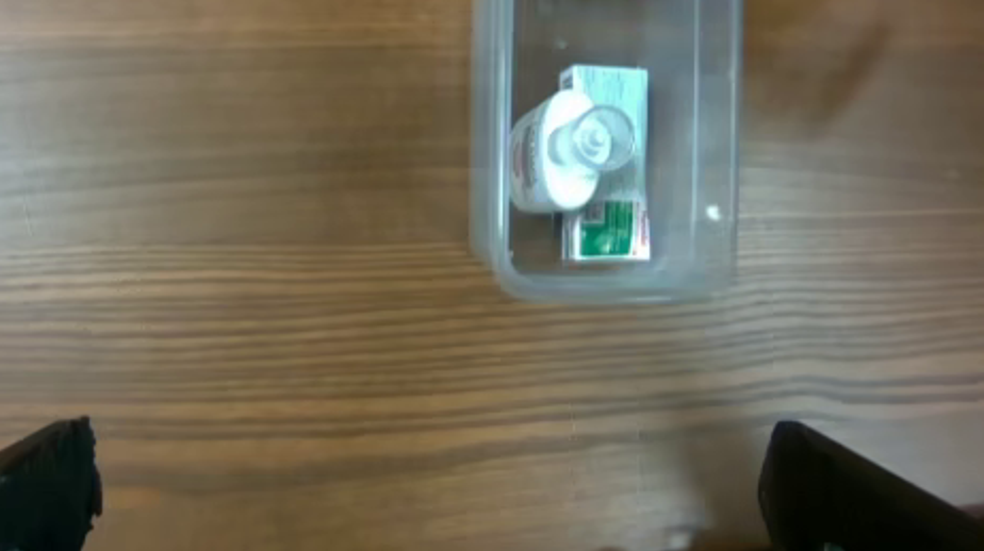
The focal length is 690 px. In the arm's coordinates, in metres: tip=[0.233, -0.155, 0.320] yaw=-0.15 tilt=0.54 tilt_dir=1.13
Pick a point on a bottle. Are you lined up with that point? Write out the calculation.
Bottle: at (571, 143)
Where the gripper would land: (339, 296)
Offset right in the image: about 0.101 m
Offset up in the image: about 0.079 m
Image right, in the arm's axes = (cos(yaw), sin(yaw)) = (cos(-0.15), sin(-0.15)) = (0.989, -0.149)
Image up, in the arm's axes = (-sin(yaw), cos(yaw)) = (0.149, 0.989)
Move = offset right * image right + offset up * image up = 0.101 * (0.989, -0.149) + 0.079 * (0.149, 0.989) = (0.112, 0.063) m
Target = tip + move = (0.233, -0.155) + (0.112, 0.063) = (0.345, -0.092) m
Distance to move = sqrt(0.112^2 + 0.063^2) = 0.129 m
Lined up (within 0.02 m)? 0.129 >= 0.02, so no
